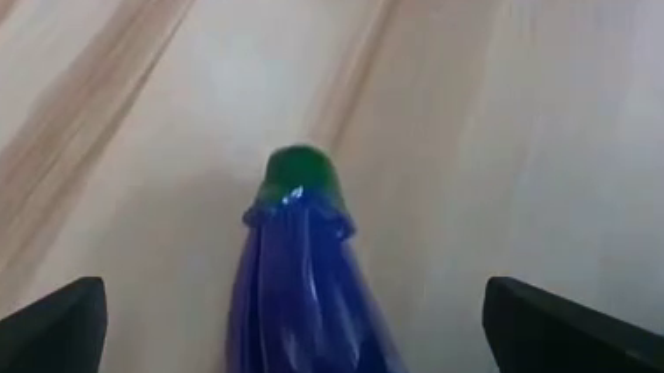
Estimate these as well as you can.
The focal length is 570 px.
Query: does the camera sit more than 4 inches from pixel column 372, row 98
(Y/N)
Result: Y.
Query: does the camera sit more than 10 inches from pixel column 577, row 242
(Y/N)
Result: N.
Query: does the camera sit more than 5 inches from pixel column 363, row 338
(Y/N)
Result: N.
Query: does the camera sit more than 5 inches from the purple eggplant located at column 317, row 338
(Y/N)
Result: N.
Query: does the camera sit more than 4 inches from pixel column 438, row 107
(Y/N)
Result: Y.
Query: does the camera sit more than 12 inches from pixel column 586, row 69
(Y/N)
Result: N.
